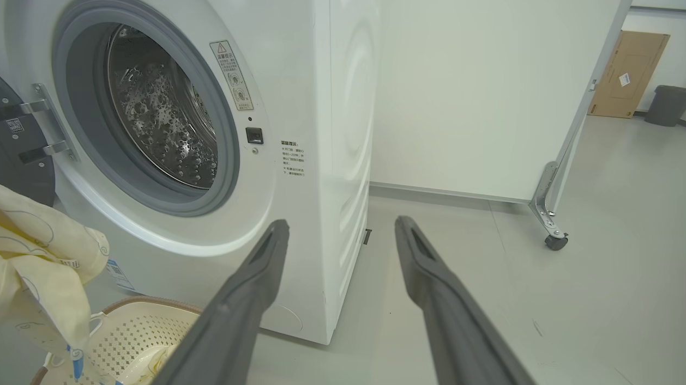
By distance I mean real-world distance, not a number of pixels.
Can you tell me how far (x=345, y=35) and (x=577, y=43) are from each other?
2.414ft

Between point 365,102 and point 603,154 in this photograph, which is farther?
point 603,154

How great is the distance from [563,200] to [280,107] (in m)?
1.22

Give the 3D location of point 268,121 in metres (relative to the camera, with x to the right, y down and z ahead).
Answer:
(-0.086, -0.082, 0.308)

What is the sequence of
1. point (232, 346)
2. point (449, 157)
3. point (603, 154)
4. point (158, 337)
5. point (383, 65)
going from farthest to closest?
point (603, 154) > point (449, 157) > point (383, 65) > point (158, 337) > point (232, 346)

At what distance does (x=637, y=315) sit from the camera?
0.62m

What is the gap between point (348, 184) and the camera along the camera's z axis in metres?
0.49

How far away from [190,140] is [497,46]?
80.3 centimetres

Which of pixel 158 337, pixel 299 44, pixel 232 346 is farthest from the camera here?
pixel 158 337

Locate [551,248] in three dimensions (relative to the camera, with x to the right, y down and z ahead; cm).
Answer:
(63.5, 17.1, 81.9)

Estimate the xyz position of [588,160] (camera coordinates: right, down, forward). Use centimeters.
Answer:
(129.8, -17.0, 140.6)

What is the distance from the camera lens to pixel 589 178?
122.7cm

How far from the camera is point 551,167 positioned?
86.3cm

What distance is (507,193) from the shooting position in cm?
93.9

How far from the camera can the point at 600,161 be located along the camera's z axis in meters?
1.39

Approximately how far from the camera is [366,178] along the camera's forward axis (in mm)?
692

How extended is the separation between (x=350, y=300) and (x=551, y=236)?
25.24 inches

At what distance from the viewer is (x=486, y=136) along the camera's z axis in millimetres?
858

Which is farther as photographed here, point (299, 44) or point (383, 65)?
point (383, 65)

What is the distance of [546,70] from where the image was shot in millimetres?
735

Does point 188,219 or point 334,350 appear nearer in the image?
point 188,219

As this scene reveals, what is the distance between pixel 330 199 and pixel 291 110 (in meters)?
0.14

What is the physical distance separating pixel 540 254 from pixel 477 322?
36.98 inches
